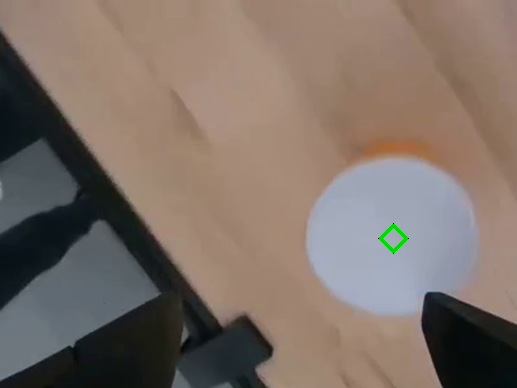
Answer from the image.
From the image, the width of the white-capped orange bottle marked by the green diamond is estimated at 4.5 cm.
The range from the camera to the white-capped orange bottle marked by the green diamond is 11.1 cm.
